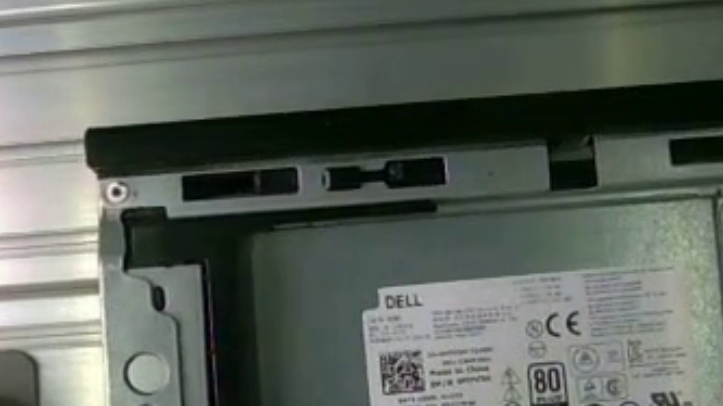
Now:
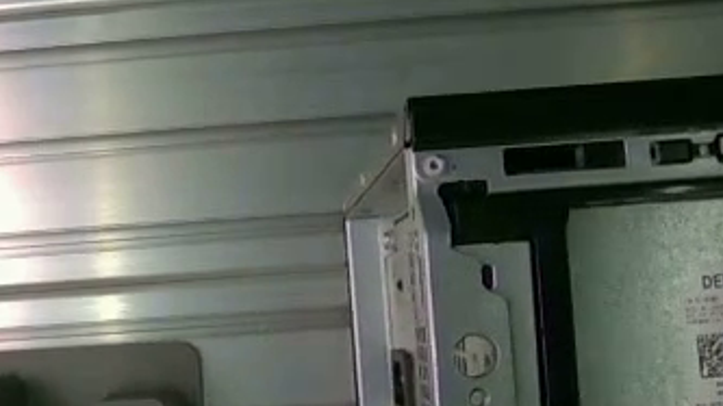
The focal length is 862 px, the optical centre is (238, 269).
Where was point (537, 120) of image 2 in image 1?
[213, 148]
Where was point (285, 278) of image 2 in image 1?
hidden
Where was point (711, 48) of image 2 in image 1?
[536, 65]
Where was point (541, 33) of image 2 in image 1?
[370, 50]
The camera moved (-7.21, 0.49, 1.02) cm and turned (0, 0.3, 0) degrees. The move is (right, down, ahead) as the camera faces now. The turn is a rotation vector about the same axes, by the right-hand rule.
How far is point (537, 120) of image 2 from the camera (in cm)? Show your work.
Same point in image 1: (213, 148)
Lens distortion: small
Corrected for the turn = (213, 148) rotated by (0, -0.3, 0) degrees = (208, 148)
Disparity in x = 208 − 537 = -329 px
Pixels from centre = 208 − 238 = -30 px
Depth = (focal length × move right − pixels from centre × move ahead) / disparity = (862 × (-7.21) − (-30) × 1.02) / (-329) = (-6215.02 − (-30.6)) / (-329) = -6184.42 / (-329) = 18.8 cm
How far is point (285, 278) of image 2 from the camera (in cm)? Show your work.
Same point in image 1: hidden, so can't triangulate
Depth by eye ≈ 35.8 cm
